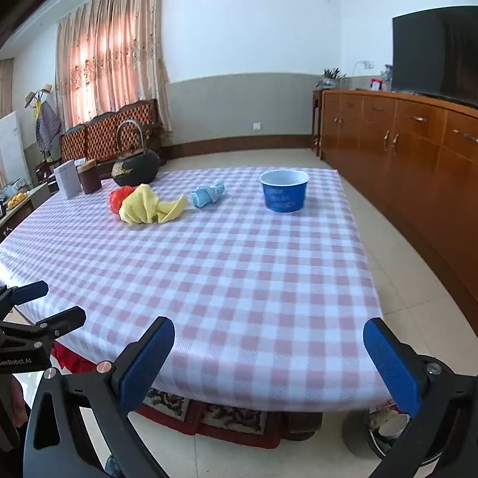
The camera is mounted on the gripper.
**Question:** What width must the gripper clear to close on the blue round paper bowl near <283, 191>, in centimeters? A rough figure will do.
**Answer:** 7 centimeters

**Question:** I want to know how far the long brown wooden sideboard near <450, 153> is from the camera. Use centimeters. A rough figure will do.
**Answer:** 64 centimeters

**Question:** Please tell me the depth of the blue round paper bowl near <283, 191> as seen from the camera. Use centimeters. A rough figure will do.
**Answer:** 34 centimeters

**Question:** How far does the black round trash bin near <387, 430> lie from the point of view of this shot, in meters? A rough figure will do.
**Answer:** 0.33 meters

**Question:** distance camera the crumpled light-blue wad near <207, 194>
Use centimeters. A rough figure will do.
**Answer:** 38 centimeters

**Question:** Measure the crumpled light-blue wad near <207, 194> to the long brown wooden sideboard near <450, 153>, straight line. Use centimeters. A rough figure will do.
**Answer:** 95 centimeters

